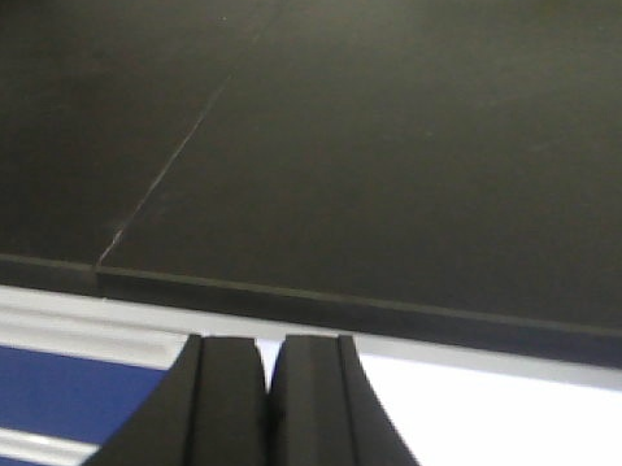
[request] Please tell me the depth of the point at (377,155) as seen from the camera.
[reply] 443 millimetres
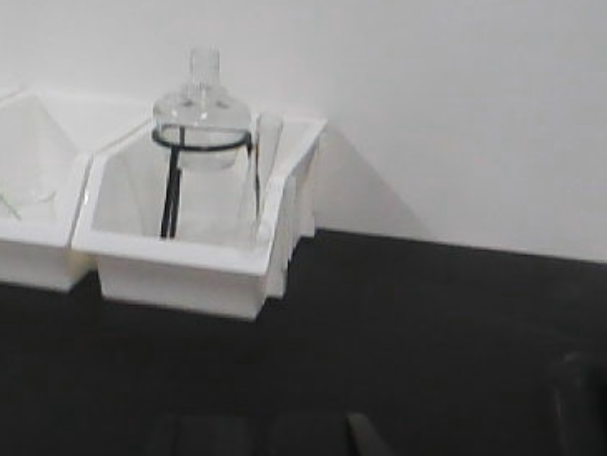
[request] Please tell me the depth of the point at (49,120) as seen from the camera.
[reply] 811 millimetres
